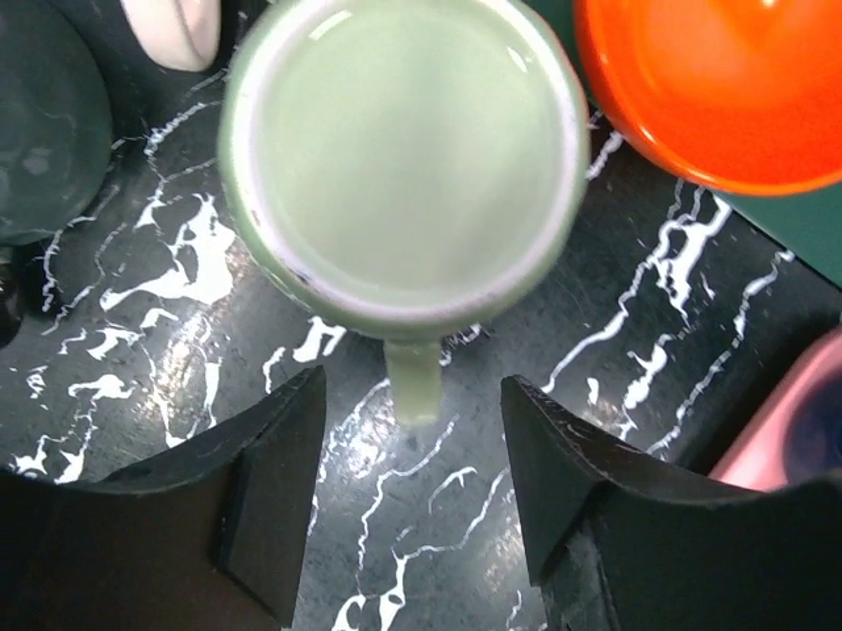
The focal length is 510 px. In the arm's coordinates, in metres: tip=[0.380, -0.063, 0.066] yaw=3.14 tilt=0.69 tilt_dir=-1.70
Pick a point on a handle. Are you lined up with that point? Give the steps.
Handle: pixel (413, 367)
Spot straight below the gripper: (407, 359)
Error right in the image ≈ 0.002 m
Error up in the image ≈ -0.003 m
Image right, in the arm's axes = (cos(yaw), sin(yaw)) = (cos(3.14), sin(3.14)) = (-1.000, 0.002)
Image up, in the arm's axes = (-sin(yaw), cos(yaw)) = (-0.002, -1.000)
Move = error right × image right + error up × image up = 0.002 × (-1.000, 0.002) + (-0.003) × (-0.002, -1.000) = (-0.002, 0.003) m
Target = tip + move = (0.380, -0.063) + (-0.002, 0.003) = (0.378, -0.060) m
Length of the move = √((-0.002)² + 0.003²) = 0.004 m
Lined up (within 0.02 m)? 0.004 < 0.02, so yes
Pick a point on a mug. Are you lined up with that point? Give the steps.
Mug: pixel (404, 145)
Spot straight below the gripper: (407, 359)
Error right in the image ≈ -0.006 m
Error up in the image ≈ 0.062 m
Image right, in the arm's axes = (cos(yaw), sin(yaw)) = (cos(3.14), sin(3.14)) = (-1.000, 0.002)
Image up, in the arm's axes = (-sin(yaw), cos(yaw)) = (-0.002, -1.000)
Move = error right × image right + error up × image up = -0.006 × (-1.000, 0.002) + 0.062 × (-0.002, -1.000) = (0.006, -0.062) m
Target = tip + move = (0.380, -0.063) + (0.006, -0.062) = (0.386, -0.125) m
Length of the move = √(0.006² + (-0.062)²) = 0.062 m
Lined up (within 0.02 m)? 0.062 ≥ 0.02, so no
